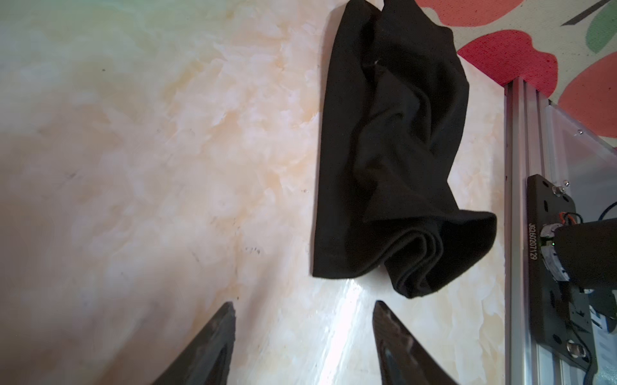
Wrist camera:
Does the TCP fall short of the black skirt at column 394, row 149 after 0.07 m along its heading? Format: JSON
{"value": true}
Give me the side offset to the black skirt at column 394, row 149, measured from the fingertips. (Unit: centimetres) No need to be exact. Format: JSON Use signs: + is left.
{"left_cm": -8}
